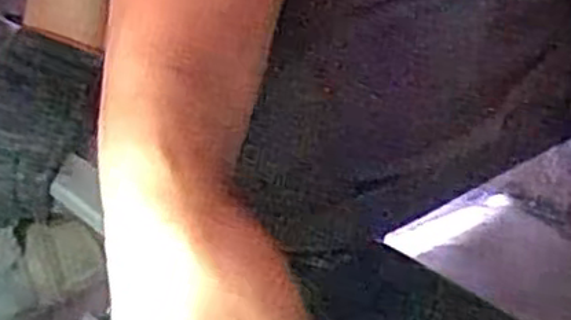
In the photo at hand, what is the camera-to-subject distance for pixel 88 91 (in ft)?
1.79

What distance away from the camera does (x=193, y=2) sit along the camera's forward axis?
315 millimetres

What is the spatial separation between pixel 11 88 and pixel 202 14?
0.848 feet

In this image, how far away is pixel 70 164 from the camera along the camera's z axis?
536mm

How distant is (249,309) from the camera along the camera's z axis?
0.895ft

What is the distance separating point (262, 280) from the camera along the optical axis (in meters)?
0.28

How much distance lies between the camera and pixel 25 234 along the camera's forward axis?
0.66 m

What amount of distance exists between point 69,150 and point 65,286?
209 millimetres

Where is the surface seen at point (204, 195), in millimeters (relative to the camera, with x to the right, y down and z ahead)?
(-27, 12, 285)

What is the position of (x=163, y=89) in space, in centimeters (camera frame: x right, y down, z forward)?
(-4.2, -2.5, 29.8)

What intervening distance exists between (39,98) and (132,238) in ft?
0.85

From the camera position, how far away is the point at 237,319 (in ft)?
0.89

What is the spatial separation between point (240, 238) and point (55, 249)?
43.7cm

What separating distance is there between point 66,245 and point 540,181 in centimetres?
37.5

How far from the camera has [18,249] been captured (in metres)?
0.67

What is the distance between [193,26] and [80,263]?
0.43 m

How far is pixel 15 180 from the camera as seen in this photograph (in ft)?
1.71

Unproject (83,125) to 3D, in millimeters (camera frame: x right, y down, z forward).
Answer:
(-126, -22, 544)
